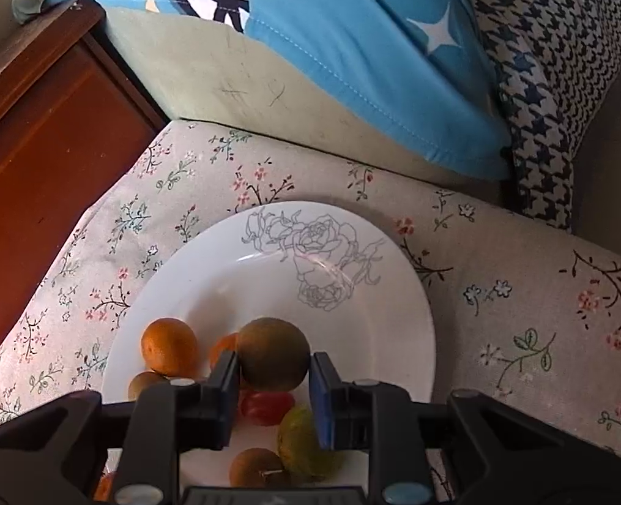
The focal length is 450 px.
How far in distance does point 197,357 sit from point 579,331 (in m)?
0.20

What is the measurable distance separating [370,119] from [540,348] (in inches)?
5.42

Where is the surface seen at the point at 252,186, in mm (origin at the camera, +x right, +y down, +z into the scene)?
(-39, -46, 310)

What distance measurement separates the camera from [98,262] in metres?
0.35

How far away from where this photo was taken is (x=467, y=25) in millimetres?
190

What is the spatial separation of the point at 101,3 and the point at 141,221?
7.64 inches

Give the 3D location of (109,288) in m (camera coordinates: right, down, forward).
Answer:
(-0.157, 0.028, 0.331)

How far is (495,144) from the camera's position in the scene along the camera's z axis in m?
0.24

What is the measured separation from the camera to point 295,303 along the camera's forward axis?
246 millimetres

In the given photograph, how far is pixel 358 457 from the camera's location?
18.1 centimetres

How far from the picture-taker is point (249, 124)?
1.111 ft

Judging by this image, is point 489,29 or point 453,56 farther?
point 489,29

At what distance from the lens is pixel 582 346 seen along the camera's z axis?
0.563 ft

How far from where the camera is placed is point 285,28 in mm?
205

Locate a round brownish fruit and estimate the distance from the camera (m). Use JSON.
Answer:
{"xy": [273, 354], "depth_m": 0.134}

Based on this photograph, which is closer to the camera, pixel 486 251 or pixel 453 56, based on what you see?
pixel 453 56

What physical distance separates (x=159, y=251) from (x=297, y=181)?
118mm

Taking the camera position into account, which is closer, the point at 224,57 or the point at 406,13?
the point at 406,13
